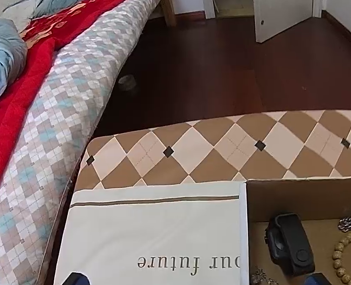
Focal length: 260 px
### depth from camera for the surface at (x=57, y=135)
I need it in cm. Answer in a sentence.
The distance from the camera to the surface at (x=57, y=135) is 44.6 cm.

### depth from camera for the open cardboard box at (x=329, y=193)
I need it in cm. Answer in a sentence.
The distance from the camera to the open cardboard box at (x=329, y=193) is 20.5 cm.

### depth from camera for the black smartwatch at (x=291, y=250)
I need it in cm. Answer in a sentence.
The distance from the camera to the black smartwatch at (x=291, y=250) is 17.4 cm.

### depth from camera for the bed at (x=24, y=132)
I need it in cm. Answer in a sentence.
The distance from the camera to the bed at (x=24, y=132) is 44.6 cm.

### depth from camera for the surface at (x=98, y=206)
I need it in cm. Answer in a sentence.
The distance from the camera to the surface at (x=98, y=206) is 31.4 cm.

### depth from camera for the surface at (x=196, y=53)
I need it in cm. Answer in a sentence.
The distance from the camera to the surface at (x=196, y=53) is 151.8 cm.

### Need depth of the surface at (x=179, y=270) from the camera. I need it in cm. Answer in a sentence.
From the look of it, the surface at (x=179, y=270) is 23.5 cm from the camera.

